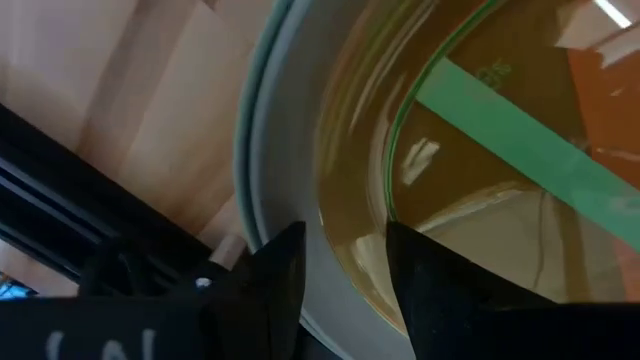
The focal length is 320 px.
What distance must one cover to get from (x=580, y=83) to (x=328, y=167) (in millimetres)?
74

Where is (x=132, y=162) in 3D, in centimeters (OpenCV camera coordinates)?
(-8.2, -0.9, 14.0)

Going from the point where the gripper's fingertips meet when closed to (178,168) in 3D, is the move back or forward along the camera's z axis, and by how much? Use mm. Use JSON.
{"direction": "forward", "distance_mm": 26}

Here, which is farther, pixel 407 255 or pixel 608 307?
pixel 407 255

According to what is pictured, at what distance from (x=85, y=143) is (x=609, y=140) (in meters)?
0.189

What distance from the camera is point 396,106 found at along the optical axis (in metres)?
0.097

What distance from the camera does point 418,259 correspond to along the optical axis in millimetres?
80

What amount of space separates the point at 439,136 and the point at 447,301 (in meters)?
0.051

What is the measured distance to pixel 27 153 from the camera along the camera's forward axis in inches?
5.58

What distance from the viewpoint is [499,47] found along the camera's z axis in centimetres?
8.3

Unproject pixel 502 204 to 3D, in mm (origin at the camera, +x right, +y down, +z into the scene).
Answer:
(60, 7, 106)

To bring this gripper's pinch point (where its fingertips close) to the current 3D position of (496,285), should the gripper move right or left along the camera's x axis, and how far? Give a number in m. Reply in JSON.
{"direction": "right", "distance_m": 0.025}

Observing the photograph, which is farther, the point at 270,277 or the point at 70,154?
the point at 70,154

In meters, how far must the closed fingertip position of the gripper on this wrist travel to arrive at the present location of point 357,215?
0.014

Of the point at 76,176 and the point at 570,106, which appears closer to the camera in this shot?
the point at 570,106

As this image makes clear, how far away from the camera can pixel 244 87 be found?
4.09 inches

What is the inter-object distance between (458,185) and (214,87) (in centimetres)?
8.8

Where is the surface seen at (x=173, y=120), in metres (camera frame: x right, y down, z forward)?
(-0.056, -0.024, 0.122)

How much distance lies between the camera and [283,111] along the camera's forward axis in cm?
9.7

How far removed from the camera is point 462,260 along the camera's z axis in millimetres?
76

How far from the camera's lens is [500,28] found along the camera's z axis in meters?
0.081

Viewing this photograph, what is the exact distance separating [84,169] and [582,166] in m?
0.192

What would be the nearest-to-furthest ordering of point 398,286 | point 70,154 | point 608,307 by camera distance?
point 608,307
point 398,286
point 70,154

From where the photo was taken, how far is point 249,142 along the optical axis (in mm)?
101

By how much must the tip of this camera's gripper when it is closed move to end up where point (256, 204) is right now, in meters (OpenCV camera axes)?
(-0.033, -0.012, 0.003)

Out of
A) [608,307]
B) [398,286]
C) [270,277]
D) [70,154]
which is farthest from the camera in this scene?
[70,154]
